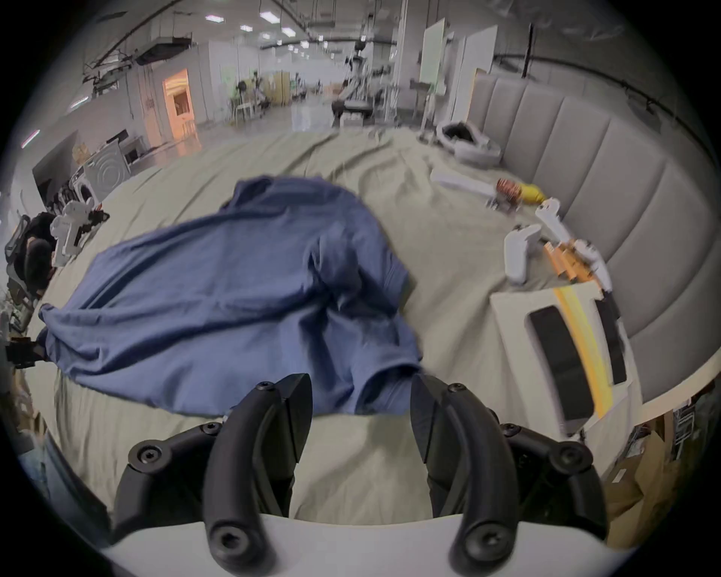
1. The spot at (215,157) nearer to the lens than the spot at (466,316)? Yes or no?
no
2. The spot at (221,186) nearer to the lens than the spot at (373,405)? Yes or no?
no
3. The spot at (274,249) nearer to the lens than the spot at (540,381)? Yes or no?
no
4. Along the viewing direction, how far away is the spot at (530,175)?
42.5 centimeters
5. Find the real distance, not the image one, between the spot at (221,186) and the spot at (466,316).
52.1 centimeters
